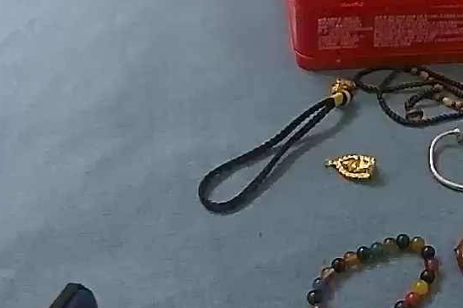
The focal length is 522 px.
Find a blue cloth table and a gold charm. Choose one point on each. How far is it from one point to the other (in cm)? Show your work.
Blue cloth table: at (139, 153), depth ~ 34.4 cm
Gold charm: at (354, 167), depth ~ 32.5 cm
Gap across the image ~ 14.5 cm
Depth gap = 34.4 - 32.5 = 1.9 cm
Straight-line distance = sqrt(gap across the image**2 + depth gap**2) = sqrt(14.5**2 + 1.9**2) = 14.6 cm
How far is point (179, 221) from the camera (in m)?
0.299
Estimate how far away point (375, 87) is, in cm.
38.9
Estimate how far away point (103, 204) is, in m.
0.310
